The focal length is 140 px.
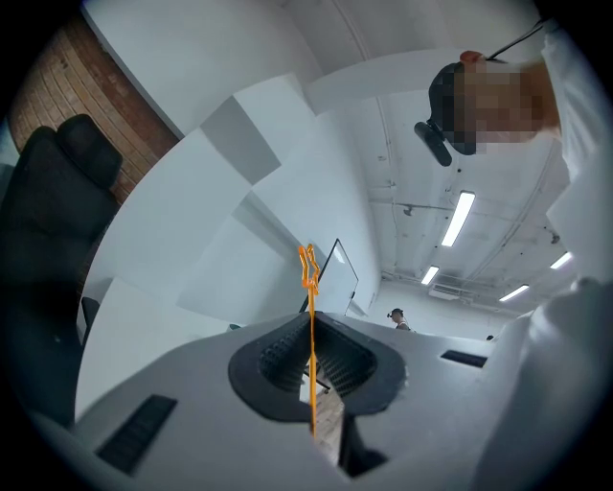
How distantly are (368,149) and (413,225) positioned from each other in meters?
1.910

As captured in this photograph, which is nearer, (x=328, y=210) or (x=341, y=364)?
(x=341, y=364)

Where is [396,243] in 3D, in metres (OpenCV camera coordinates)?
(2.028, -0.036, 3.037)

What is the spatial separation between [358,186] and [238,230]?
5.743ft

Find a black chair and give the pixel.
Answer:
[47, 211]

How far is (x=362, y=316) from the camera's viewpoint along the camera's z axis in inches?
162.72

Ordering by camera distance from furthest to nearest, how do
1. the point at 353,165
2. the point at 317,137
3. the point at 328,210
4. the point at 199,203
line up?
1. the point at 353,165
2. the point at 328,210
3. the point at 317,137
4. the point at 199,203

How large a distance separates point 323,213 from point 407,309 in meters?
4.864

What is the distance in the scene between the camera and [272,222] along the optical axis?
1.044 metres

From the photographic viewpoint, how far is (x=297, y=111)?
26.32 inches

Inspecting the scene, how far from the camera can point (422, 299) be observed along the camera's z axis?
396.7 cm

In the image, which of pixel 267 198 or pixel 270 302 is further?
pixel 270 302

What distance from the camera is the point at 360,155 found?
1.813 metres

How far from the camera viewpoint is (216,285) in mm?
824

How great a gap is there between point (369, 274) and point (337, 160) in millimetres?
2730

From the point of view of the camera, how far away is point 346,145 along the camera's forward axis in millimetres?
1507

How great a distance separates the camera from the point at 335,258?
1.328 metres

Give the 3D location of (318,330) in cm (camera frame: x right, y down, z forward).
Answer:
(0.8, 6.3, 9.6)
